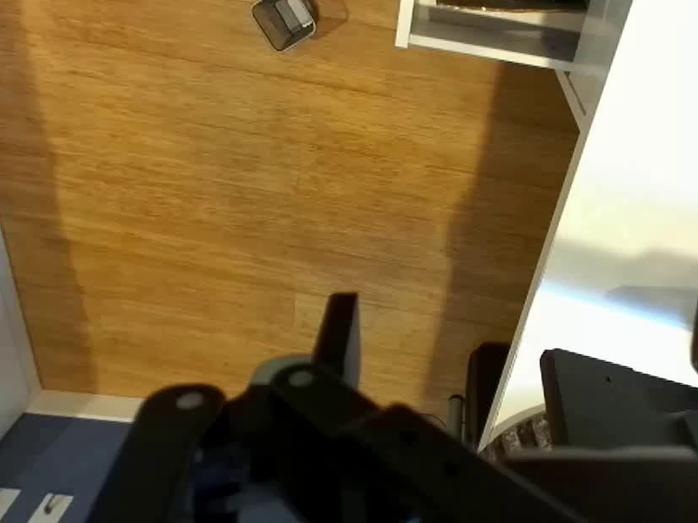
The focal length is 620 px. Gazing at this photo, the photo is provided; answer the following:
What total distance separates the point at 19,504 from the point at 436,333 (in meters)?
1.102

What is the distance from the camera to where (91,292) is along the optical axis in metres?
1.705

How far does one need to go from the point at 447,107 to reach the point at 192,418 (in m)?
1.249

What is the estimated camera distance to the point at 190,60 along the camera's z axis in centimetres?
131.7

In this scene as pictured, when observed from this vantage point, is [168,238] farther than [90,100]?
Yes

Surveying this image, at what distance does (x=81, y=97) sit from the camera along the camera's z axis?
1.400 meters

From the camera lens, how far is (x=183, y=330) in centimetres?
172.7

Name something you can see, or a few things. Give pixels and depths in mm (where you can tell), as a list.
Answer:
- drawer [495, 53]: 782 mm
- small mesh cup [285, 18]

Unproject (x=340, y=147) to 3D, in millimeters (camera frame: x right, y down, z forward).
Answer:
(-18, -251, 1370)

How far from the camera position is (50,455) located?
5.695ft

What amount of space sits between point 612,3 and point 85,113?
1177mm

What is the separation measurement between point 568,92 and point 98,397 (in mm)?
1654

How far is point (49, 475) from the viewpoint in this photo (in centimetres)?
168.3

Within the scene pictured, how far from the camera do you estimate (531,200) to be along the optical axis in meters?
1.366

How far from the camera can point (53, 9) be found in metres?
1.304

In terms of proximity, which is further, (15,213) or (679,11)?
(15,213)

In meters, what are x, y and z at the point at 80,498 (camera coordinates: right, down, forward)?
(-0.659, 0.587, 1.622)

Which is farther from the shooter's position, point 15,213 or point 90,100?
point 15,213
